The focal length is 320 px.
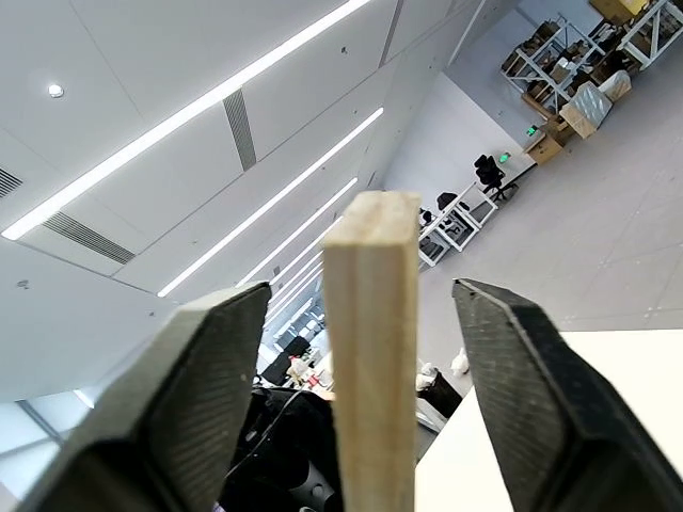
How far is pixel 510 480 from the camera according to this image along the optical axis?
74 mm

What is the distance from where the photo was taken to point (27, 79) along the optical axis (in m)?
1.370

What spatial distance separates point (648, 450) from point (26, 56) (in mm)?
2101

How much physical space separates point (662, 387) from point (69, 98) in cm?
231.5

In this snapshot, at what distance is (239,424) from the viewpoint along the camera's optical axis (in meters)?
0.080

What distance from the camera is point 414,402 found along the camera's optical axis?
0.070 metres

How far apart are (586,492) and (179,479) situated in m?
0.070

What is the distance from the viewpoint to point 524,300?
75mm

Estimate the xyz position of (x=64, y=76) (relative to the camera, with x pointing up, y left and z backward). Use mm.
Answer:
(903, 1328, -1473)

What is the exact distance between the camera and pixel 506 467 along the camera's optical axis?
0.075m

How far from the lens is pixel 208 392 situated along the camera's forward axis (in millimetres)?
66

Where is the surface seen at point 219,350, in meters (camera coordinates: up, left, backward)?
(-0.017, 0.029, -0.070)

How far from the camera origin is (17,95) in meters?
1.383

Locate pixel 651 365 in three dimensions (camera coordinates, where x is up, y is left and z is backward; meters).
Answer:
(-0.121, -0.387, -0.416)

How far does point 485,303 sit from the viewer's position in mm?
80
